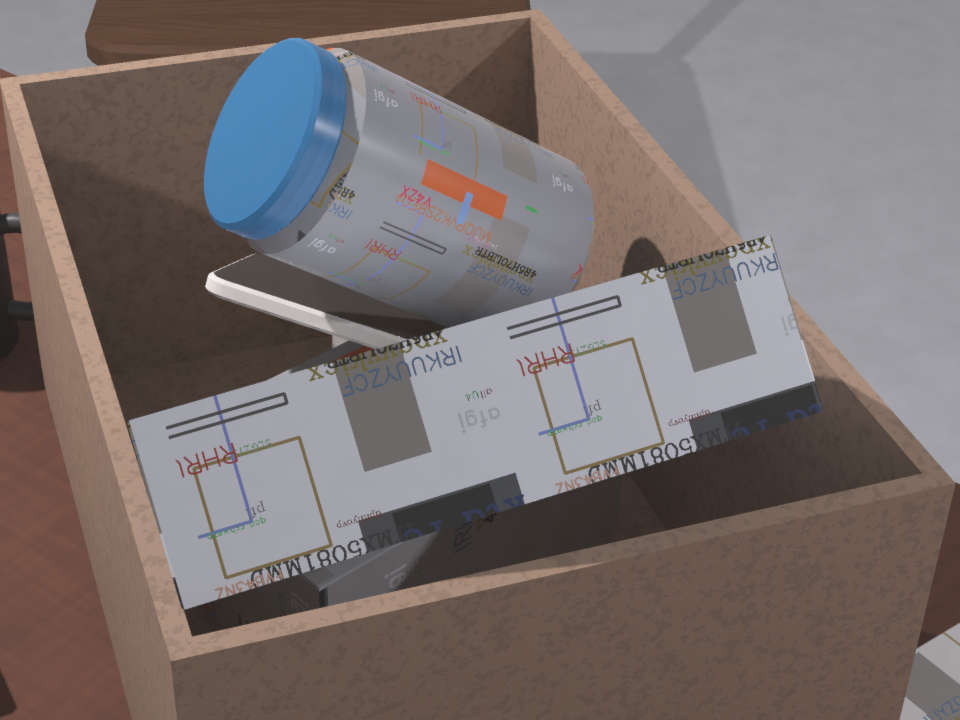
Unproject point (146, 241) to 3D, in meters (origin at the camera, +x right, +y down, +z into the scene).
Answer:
(-0.162, -0.057, 0.863)

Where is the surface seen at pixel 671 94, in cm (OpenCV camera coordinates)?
(28.5, -39.5, 264.8)

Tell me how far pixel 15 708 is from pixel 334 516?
0.827 feet

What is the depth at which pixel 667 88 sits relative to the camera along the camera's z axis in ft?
8.737

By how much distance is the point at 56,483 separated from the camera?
835 mm

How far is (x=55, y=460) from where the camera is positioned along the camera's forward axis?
84.9 cm

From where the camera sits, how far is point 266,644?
1.704 ft

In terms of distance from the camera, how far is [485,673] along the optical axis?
0.559m

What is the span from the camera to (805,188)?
2433 mm

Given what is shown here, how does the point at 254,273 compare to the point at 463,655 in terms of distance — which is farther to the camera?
the point at 254,273

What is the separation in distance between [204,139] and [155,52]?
905mm

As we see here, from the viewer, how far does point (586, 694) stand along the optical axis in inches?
22.90

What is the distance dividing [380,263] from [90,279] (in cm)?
22.7

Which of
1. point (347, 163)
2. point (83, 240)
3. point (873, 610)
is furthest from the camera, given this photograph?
point (83, 240)

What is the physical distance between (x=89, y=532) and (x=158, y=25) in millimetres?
1071

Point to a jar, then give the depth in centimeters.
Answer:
(393,188), 67.6 centimeters

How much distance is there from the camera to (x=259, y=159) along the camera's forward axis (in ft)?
2.227

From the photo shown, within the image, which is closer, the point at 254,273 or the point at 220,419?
the point at 220,419
